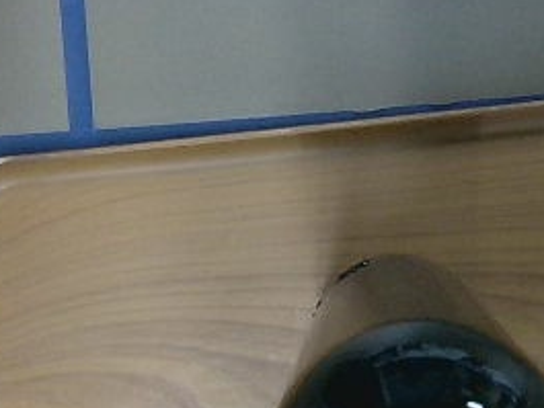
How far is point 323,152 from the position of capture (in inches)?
14.92

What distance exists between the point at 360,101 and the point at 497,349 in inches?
7.33

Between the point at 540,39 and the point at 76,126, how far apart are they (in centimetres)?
18.9

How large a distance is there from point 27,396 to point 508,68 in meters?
0.23

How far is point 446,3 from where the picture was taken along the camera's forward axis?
1.239ft

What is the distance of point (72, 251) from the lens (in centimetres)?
39.0

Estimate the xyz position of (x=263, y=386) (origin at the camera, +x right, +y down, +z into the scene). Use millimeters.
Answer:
(-3, 73, 380)

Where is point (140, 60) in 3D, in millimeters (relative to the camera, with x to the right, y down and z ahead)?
(-52, -57, 392)

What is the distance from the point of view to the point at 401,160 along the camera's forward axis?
1.230 feet

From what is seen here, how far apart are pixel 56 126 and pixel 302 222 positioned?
0.350ft

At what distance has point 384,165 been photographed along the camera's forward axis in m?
0.38

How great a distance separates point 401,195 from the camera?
0.38 metres

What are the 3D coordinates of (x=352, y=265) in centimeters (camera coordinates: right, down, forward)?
(3.2, 2.4, 37.6)

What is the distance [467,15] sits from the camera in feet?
1.24

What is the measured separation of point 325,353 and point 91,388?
195mm

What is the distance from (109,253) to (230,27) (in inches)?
4.04

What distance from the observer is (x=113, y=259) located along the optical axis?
0.39 meters

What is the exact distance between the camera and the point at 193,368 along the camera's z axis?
0.38 meters
